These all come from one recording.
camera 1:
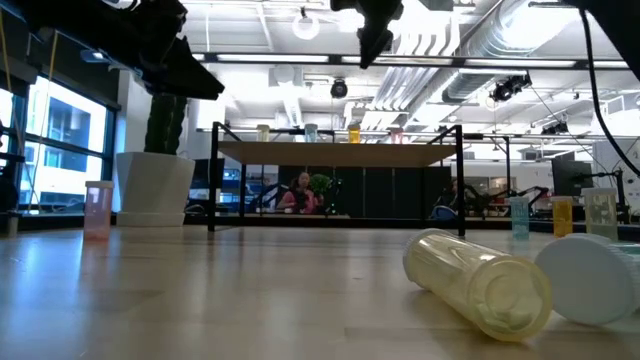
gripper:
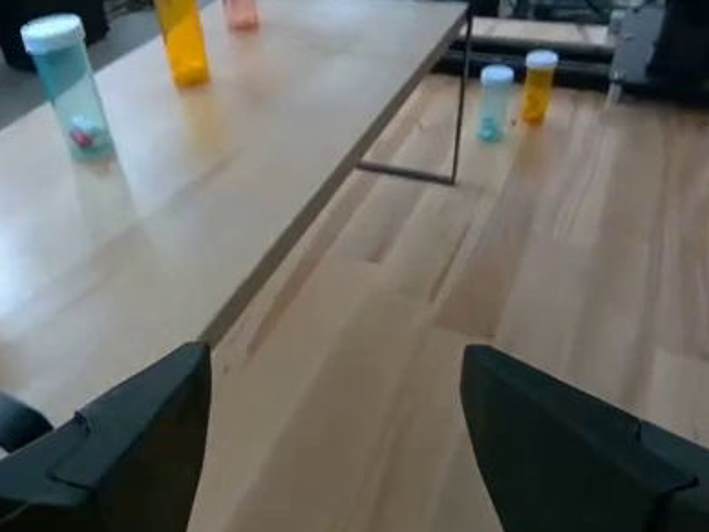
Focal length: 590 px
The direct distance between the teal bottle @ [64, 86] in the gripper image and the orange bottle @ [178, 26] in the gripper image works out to 0.087 m.
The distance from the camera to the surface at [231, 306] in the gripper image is 0.202 m.
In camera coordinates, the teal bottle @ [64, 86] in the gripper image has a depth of 0.262 m.
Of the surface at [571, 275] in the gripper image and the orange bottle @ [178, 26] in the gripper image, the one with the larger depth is the surface at [571, 275] in the gripper image.
